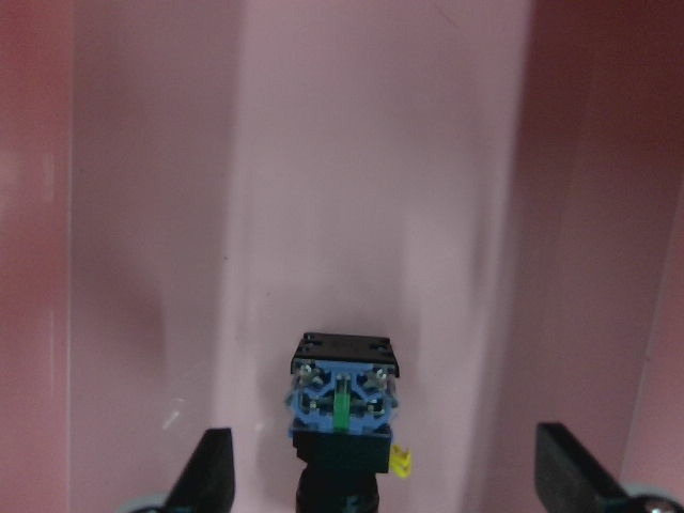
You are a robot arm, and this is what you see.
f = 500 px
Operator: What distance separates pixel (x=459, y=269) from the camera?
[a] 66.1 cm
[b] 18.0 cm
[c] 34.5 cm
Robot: [b]
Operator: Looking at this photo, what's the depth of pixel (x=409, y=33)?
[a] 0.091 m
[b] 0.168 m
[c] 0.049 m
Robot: [b]
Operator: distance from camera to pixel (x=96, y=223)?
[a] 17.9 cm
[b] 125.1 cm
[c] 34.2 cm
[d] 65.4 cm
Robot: [a]
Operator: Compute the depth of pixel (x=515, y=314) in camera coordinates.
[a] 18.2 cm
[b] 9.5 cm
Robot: [a]
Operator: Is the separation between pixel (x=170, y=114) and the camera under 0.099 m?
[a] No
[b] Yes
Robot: [a]
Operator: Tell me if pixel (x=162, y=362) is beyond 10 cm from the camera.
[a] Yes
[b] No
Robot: [a]
